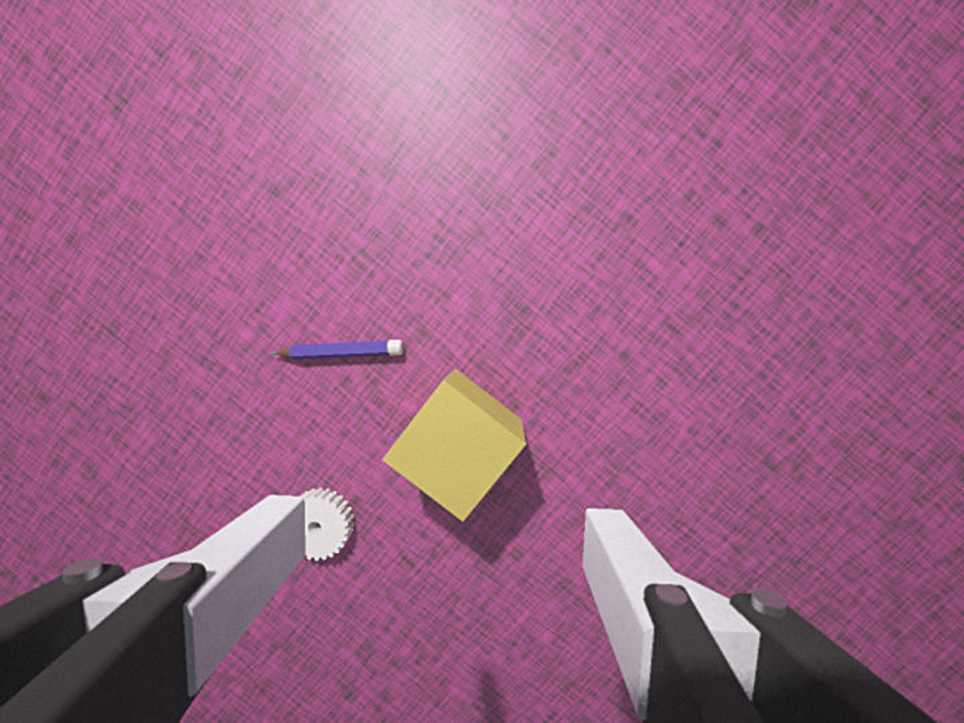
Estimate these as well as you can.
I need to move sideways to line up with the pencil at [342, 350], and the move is 8.4 cm to the left.
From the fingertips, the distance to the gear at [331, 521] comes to 19.8 cm.
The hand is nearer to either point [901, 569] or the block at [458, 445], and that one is the block at [458, 445].
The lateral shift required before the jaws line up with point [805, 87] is 19.7 cm to the right.
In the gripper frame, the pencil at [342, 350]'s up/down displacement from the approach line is 3.2 cm up.
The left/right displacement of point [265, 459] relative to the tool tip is 14.4 cm to the left.
